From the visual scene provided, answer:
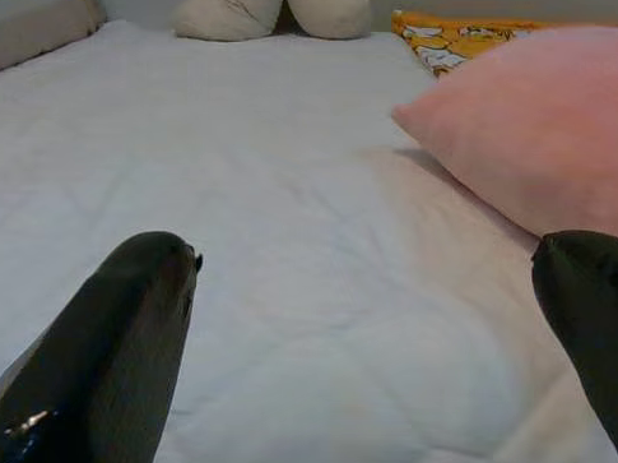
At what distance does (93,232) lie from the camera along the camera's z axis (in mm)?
458

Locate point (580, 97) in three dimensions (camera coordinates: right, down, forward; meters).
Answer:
(0.207, -0.102, 0.380)

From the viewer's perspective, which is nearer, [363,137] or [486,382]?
[486,382]

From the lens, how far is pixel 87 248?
1.434ft

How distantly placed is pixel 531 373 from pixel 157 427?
30.5 centimetres

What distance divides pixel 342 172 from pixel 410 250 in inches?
6.19

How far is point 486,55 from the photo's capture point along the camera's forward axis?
0.51 m

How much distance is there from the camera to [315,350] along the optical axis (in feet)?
1.14

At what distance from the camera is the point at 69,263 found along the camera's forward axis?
420mm

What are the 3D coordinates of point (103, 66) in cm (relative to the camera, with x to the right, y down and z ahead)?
(-37.5, -30.1, 94.3)

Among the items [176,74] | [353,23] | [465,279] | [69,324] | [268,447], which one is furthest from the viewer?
[353,23]

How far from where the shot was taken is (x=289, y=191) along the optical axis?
1.712 feet

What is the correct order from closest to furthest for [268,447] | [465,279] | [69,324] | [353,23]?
[69,324]
[268,447]
[465,279]
[353,23]

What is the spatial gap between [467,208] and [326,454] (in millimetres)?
269

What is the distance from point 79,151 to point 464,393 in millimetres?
505

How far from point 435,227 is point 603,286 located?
38.4 centimetres

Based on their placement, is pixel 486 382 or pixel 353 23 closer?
pixel 486 382

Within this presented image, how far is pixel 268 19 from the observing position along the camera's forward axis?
1.18m

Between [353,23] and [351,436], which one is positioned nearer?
[351,436]

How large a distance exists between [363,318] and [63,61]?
883mm

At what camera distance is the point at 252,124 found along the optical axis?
691 millimetres

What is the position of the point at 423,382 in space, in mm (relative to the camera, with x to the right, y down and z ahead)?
(72, 94, 329)

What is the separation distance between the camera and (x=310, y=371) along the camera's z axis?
1.101ft
